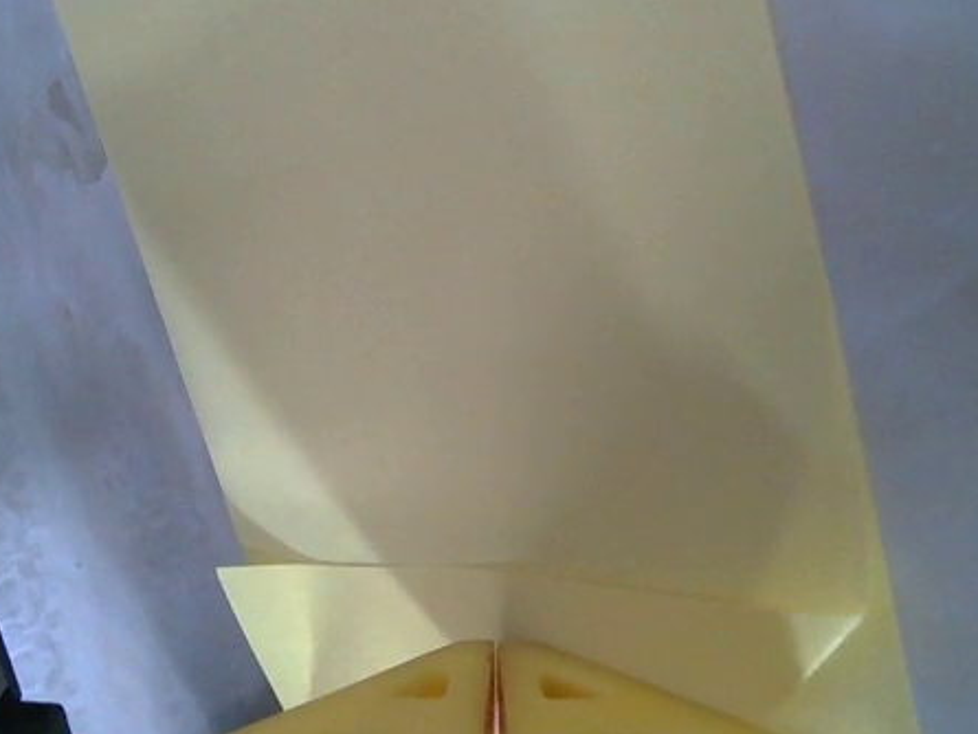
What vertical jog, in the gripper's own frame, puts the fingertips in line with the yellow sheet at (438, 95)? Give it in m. 0.059 m up
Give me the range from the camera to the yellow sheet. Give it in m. ~0.084 m
